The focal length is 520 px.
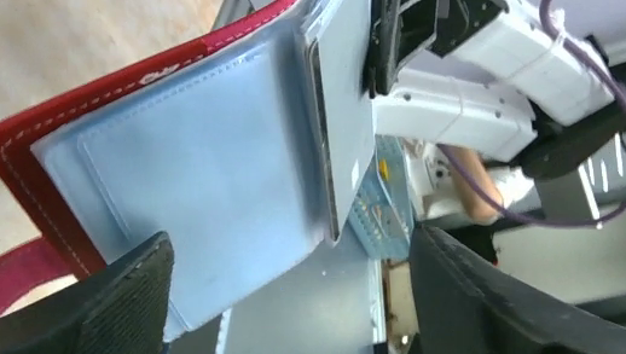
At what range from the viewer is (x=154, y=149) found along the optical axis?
13.2cm

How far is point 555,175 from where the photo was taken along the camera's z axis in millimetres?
545

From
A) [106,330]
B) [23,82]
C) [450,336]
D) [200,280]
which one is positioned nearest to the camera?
[106,330]

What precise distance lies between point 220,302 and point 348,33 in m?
0.10

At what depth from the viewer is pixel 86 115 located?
0.12 metres

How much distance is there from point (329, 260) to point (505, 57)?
1.338 ft

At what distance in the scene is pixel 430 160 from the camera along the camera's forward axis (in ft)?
4.82

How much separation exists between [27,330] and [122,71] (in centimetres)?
6.8

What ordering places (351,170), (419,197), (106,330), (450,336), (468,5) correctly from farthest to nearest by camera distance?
(419,197) > (468,5) > (351,170) > (450,336) > (106,330)

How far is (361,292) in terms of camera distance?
843 millimetres

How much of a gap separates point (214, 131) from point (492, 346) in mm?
88

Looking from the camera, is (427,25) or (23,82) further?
(23,82)

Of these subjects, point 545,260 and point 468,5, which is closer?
point 468,5

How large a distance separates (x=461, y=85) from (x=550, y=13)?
0.352 feet

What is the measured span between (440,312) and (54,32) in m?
0.33

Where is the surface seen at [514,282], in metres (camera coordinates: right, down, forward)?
(0.039, 0.021, 0.104)

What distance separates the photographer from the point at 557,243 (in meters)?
4.69

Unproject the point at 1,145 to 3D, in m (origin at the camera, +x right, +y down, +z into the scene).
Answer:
(-0.070, -0.007, 0.115)

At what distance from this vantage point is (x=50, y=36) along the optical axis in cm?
33.4

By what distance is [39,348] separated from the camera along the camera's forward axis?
0.07 meters

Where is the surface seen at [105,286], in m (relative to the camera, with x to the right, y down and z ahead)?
(-0.039, 0.021, 0.097)

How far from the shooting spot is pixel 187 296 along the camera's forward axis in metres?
0.17
